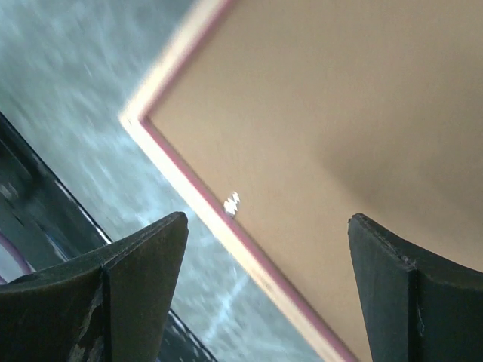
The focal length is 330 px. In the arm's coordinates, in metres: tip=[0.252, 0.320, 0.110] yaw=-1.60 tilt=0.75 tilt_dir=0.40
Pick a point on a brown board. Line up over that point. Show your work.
Brown board: at (407, 113)
Spot straight below the gripper: (318, 181)
Offset right in the image ≈ 0.056 m
Offset up in the image ≈ 0.047 m
Image right, in the arm's axes = (cos(yaw), sin(yaw)) = (cos(-1.60), sin(-1.60)) = (-0.029, -1.000)
Image up, in the arm's axes = (-sin(yaw), cos(yaw)) = (1.000, -0.029)
Move = offset right × image right + offset up × image up = 0.056 × (-0.029, -1.000) + 0.047 × (1.000, -0.029) = (0.045, -0.057) m
Target = tip + move = (0.252, 0.320) + (0.045, -0.057) = (0.297, 0.263) m
Length of the move = √(0.045² + (-0.057)²) = 0.073 m
Lined up to begin with (within 0.02 m)? 0.073 ≥ 0.02, so no
